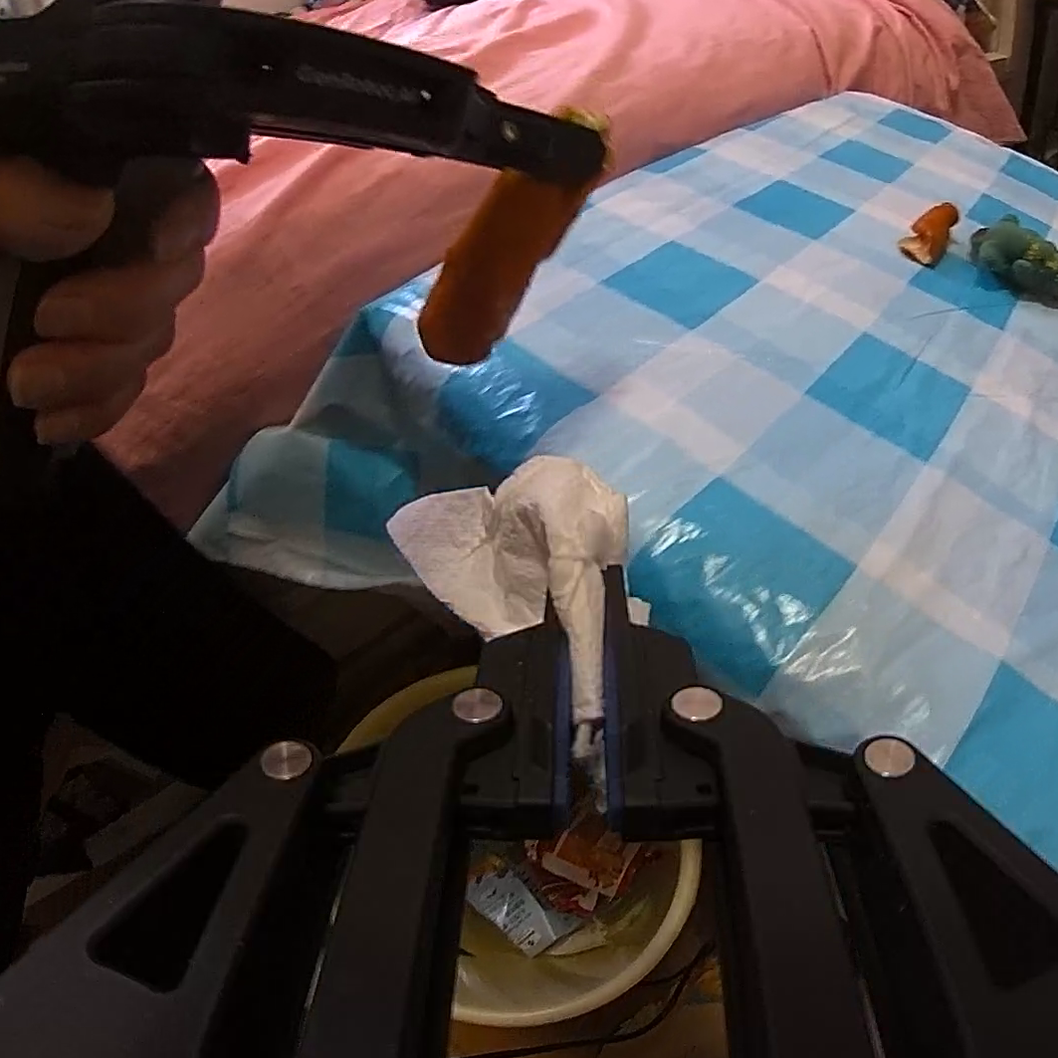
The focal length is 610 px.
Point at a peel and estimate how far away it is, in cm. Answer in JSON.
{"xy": [503, 268], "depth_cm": 17.4}
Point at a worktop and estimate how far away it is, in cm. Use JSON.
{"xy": [1035, 566], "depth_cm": 16.3}
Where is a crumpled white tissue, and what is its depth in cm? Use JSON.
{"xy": [547, 556], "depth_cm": 12.0}
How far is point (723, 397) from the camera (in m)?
0.23
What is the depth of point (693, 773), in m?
0.07
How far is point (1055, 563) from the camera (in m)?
0.16
